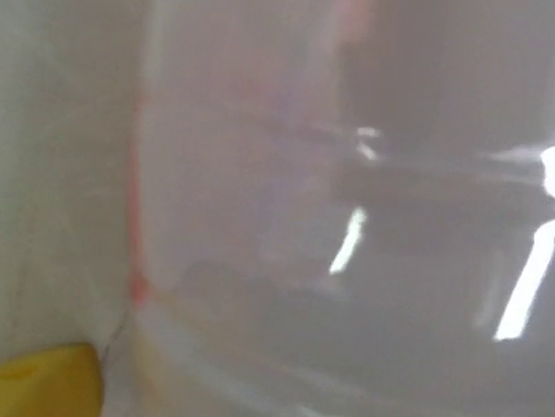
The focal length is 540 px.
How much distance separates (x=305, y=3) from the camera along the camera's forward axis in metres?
0.08

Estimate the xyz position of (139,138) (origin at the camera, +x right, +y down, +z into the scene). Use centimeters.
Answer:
(-2.0, -1.0, 8.0)

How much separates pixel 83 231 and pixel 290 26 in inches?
1.73

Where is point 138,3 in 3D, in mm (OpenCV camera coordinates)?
(-18, -27, 70)

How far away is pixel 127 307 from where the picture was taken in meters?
0.09

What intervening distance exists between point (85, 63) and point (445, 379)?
0.272 feet

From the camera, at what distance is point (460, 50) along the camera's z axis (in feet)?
0.29

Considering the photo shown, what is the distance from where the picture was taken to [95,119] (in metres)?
0.07

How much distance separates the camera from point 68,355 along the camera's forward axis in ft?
0.29

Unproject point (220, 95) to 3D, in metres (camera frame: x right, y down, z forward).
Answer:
(-0.009, -0.017, 0.081)

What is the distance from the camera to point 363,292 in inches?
3.80

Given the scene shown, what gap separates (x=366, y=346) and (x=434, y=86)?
0.05m

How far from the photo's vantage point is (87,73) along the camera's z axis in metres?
0.07

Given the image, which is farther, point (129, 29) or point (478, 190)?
point (478, 190)

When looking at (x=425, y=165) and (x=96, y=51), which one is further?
(x=425, y=165)

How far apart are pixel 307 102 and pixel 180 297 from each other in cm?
3.8

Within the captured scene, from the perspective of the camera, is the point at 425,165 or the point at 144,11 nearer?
the point at 144,11

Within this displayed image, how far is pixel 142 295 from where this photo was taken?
0.297 ft

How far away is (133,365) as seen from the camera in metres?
0.10

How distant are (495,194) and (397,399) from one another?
0.137 ft

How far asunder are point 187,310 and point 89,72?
4.2 centimetres
